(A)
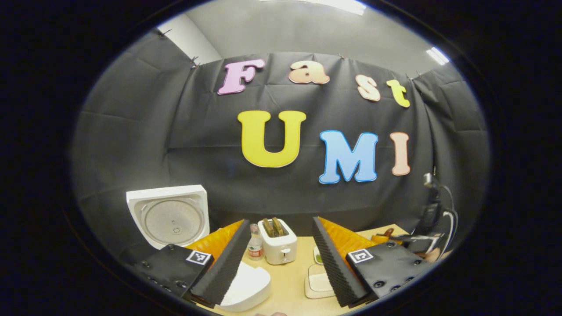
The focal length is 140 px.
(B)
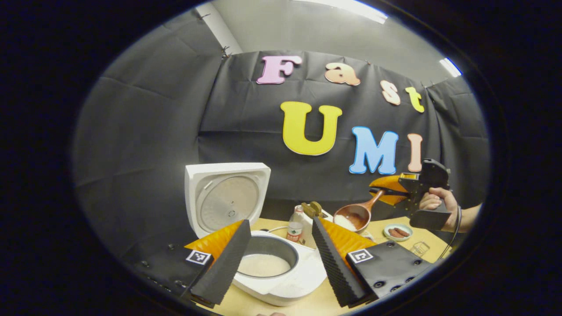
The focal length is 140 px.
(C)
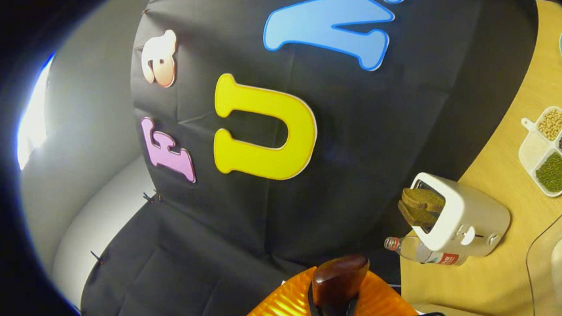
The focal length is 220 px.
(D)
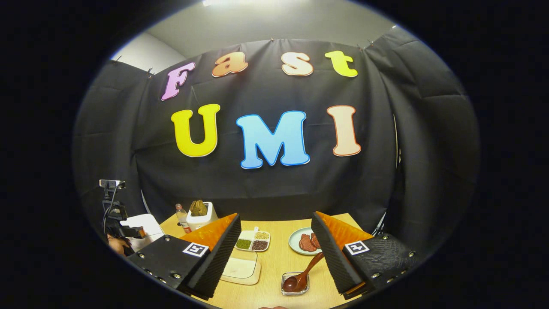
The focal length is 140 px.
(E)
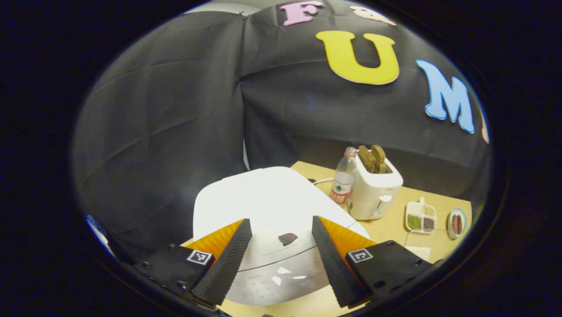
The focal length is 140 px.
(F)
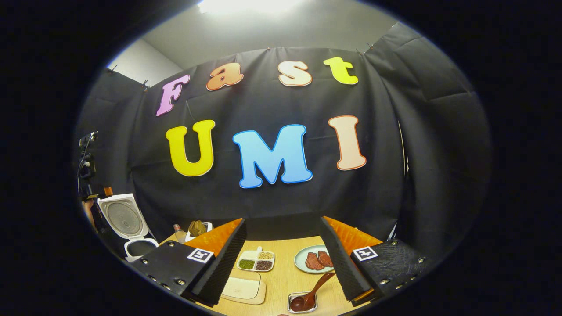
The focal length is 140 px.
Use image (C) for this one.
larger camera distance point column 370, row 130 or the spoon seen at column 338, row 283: point column 370, row 130
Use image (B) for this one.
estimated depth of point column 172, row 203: 56 cm
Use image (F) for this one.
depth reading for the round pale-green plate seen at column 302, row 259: 43 cm
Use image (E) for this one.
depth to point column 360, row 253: 6 cm
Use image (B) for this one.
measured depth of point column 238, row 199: 38 cm
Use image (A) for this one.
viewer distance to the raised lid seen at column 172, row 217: 29 cm
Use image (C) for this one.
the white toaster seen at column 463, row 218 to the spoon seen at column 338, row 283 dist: 28 cm
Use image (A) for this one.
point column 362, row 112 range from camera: 72 cm
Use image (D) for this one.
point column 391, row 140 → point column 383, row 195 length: 38 cm
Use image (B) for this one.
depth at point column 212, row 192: 29 cm
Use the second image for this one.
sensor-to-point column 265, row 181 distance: 45 cm
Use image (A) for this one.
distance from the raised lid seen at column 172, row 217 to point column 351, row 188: 86 cm
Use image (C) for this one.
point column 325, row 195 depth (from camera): 59 cm
